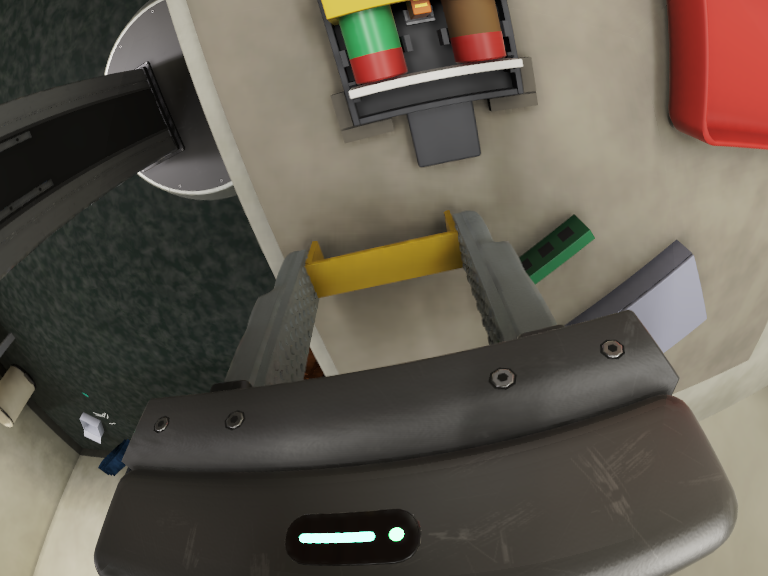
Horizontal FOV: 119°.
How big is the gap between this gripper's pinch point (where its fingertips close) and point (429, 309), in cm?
5.2

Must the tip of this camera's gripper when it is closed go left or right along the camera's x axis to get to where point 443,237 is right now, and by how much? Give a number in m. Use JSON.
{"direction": "right", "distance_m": 0.022}

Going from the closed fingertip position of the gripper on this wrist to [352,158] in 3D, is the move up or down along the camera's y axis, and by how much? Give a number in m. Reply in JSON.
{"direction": "up", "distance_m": 0.038}

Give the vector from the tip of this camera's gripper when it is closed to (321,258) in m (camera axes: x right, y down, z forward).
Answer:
(-0.027, 0.002, 0.007)

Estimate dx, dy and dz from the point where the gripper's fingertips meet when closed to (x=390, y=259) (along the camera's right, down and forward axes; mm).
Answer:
(3, 4, -12)

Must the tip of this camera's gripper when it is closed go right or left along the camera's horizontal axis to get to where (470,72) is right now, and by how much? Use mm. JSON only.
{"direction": "right", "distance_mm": 29}

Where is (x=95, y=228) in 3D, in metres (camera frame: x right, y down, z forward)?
(-1.073, -0.221, 1.070)

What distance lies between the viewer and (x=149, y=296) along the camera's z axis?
4.106 ft

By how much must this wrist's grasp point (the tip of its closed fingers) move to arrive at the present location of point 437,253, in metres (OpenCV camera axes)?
(0.020, 0.002, -0.013)

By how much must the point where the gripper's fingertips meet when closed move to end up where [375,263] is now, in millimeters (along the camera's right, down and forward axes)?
(-3, 6, -11)

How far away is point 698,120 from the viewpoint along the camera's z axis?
10.4cm

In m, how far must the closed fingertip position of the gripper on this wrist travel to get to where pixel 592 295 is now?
0.124

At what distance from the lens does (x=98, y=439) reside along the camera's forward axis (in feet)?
6.079

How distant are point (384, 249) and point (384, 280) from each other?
0.014 meters

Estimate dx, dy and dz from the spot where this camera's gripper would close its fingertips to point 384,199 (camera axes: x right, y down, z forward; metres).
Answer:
(0.000, -0.023, 0.003)

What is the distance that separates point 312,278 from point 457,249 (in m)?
0.058

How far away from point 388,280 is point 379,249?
14mm

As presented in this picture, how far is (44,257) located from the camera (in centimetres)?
112.6

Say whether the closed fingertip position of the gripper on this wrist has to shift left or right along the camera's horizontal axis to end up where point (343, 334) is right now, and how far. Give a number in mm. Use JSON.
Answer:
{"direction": "left", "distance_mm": 22}

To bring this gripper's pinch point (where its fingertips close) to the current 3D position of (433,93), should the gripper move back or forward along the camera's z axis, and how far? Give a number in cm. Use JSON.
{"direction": "back", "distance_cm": 2.6}
